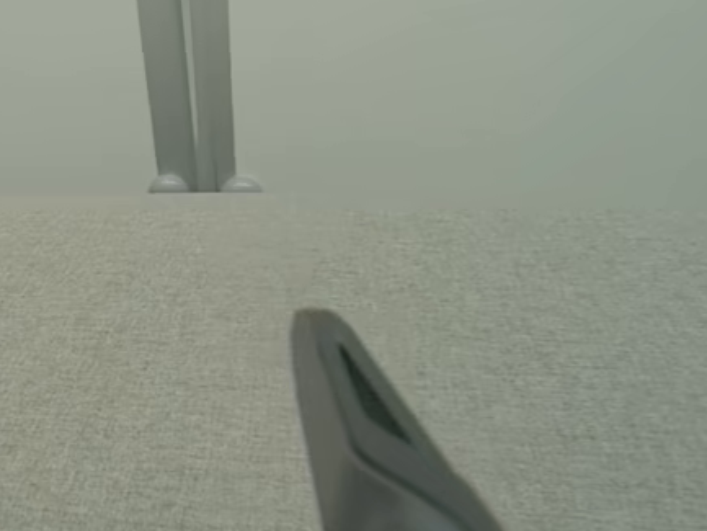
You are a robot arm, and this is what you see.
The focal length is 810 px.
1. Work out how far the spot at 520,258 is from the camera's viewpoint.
Around 374 mm.
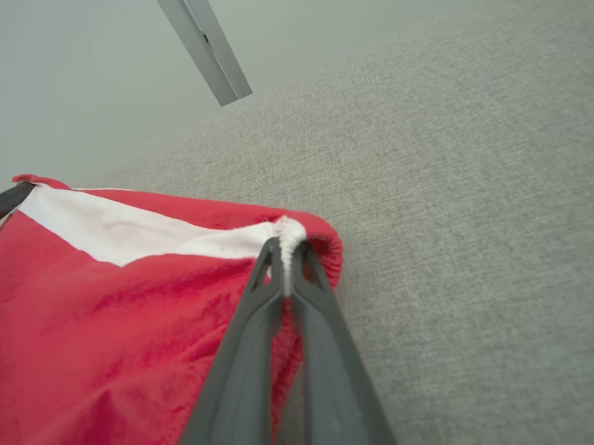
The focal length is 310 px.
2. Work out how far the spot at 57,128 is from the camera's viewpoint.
Around 627 mm.
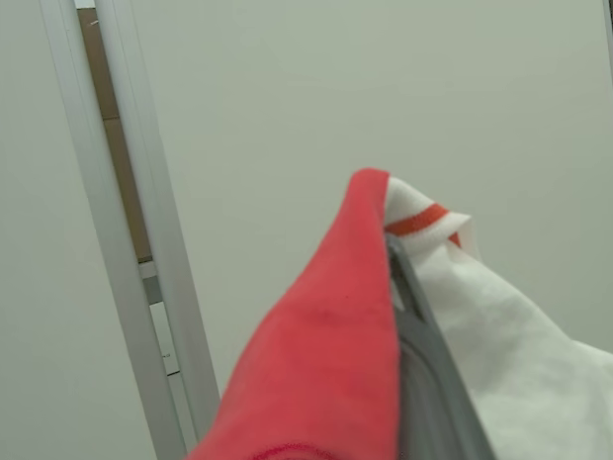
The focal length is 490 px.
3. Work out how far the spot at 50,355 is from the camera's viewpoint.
Around 531 mm.
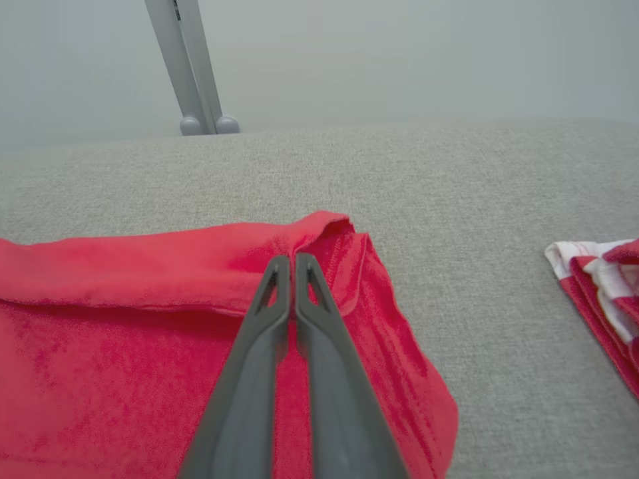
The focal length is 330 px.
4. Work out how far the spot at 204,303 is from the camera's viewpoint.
Around 137 mm.
